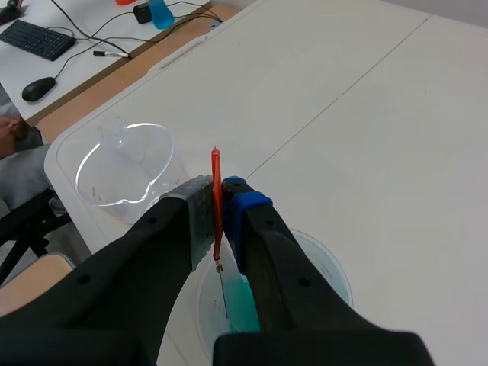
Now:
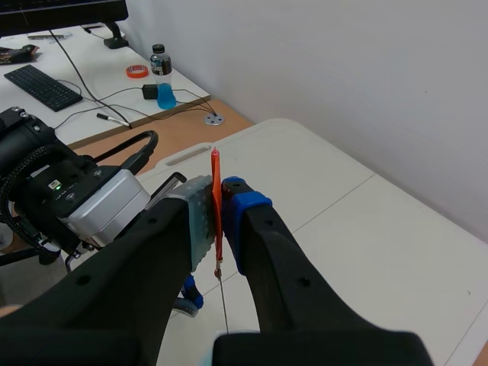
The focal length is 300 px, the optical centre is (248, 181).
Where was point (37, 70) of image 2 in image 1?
[26, 23]
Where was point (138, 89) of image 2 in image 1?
[129, 14]
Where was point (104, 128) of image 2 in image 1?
[104, 65]
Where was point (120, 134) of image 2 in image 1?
[121, 68]
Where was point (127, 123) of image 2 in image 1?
[126, 54]
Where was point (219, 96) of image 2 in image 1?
[221, 1]
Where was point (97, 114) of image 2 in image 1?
[94, 52]
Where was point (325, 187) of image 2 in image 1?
[361, 48]
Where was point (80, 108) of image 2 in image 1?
[76, 51]
